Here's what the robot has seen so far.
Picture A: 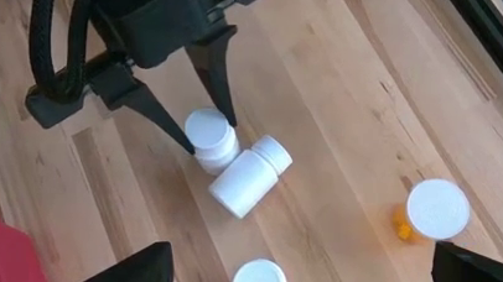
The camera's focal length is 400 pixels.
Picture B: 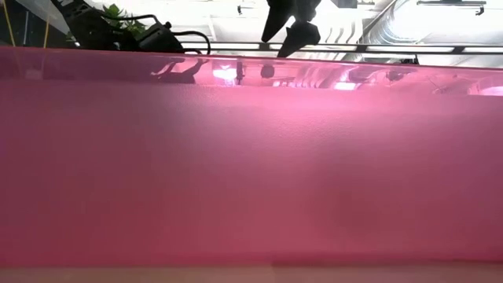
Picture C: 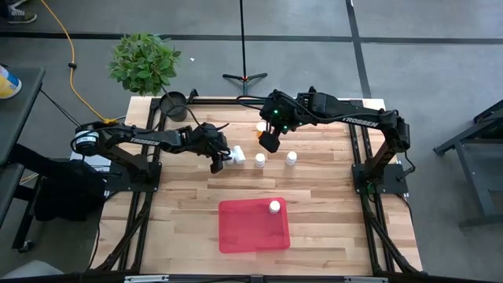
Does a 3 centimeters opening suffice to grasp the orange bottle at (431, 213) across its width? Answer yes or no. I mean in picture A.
no
